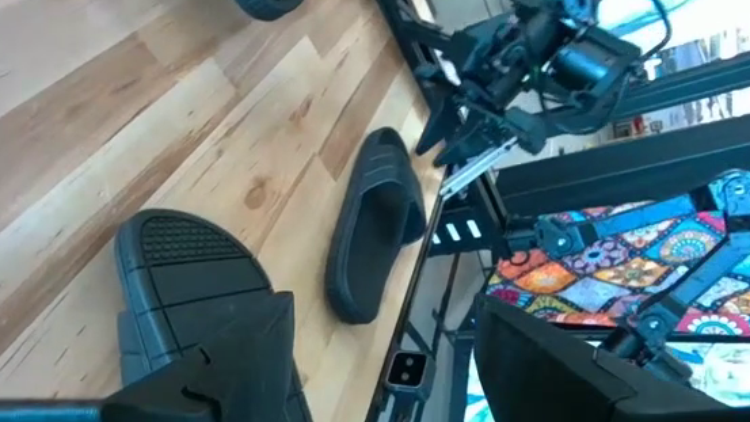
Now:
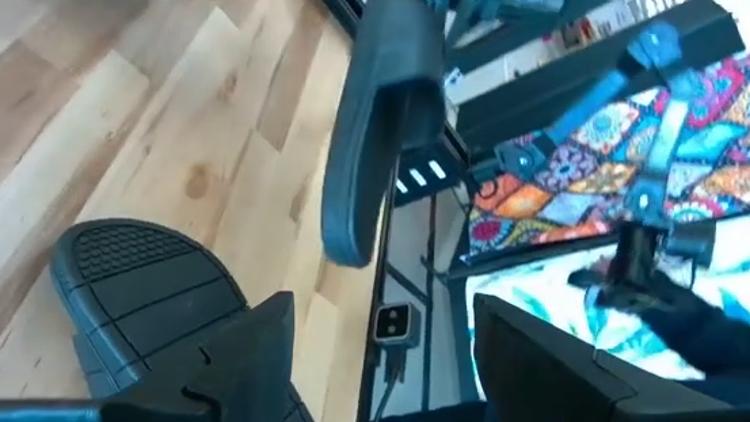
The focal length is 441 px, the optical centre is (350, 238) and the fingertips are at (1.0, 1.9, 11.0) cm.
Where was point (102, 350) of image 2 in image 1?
[146, 333]
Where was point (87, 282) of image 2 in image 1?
[147, 266]
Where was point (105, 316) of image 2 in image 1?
[156, 301]
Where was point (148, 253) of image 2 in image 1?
[204, 250]
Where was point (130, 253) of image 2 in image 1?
[189, 246]
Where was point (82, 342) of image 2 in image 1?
[127, 321]
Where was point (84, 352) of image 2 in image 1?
[127, 331]
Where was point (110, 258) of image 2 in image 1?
[170, 247]
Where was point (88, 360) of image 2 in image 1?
[129, 340]
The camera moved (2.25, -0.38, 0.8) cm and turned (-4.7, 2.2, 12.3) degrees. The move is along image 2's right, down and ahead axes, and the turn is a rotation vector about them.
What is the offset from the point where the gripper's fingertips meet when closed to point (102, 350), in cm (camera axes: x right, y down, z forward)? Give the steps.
In image 1: (146, 333)
Lens distortion: small
With the camera's turn undone = (146, 333) rotated by (4.7, -2.2, -12.3) degrees = (150, 340)
Disparity in x = 150 − 102 = 48 px
Pixels from centre = 150 − 350 = -200 px
Depth = (focal length × move right − pixels from centre × move ahead) / disparity = (441 × 2.25 − (-200) × 0.8) / 48 = (992.25 − (-160)) / 48 = 1152.25 / 48 = 24.0 cm
Right of the camera = (x − centre x) × depth / focal length = (102 − 350) × 24.0 / 441 = -13.5 cm
Down from the camera = (y − centre y) × depth / focal length = (350 − 238) × 24.0 / 441 = 6.1 cm
From the fingertips = (right, down, depth) − fingertips = (-13.5, 6.1, 24.0) − (1.0, 1.9, 11.0) = (-14.5, 4.2, 13.0) cm
Is that point where the fingertips would close? no
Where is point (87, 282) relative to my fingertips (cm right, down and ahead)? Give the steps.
In image 1: (147, 266)
Lens distortion: small
With the camera's turn undone = (147, 266) rotated by (4.7, -2.2, -12.3) degrees = (134, 275)
Disparity in x = 134 − 87 = 47 px
Pixels from centre = 134 − 350 = -216 px
Depth = (focal length × move right − pixels from centre × move ahead) / disparity = (441 × 2.25 − (-216) × 0.8) / 47 = (992.25 − (-172.8)) / 47 = 1165.05 / 47 = 24.8 cm
Right of the camera ≈ -15.0 cm
Down from the camera ≈ 2.5 cm
From the fingertips = (right, down, depth) − fingertips = (-15.0, 2.5, 24.8) − (1.0, 1.9, 11.0) = (-16.0, 0.6, 13.8) cm
Is that point where the fingertips would close? no
